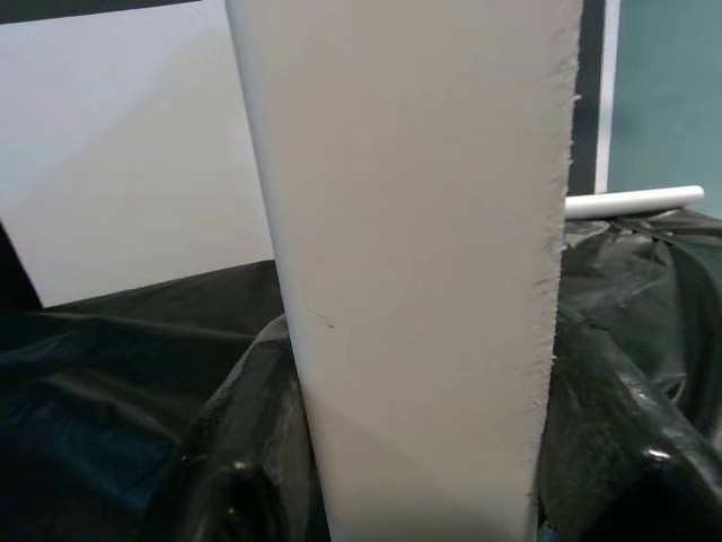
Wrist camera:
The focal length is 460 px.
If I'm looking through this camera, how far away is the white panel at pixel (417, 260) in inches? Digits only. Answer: 2.3
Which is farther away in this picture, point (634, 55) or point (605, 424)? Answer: point (634, 55)
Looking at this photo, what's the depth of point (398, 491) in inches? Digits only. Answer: 2.9
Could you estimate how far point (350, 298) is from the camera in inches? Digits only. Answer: 2.4
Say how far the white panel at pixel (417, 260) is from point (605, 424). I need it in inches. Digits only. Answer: 1.3
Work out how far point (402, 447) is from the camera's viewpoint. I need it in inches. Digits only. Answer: 2.8
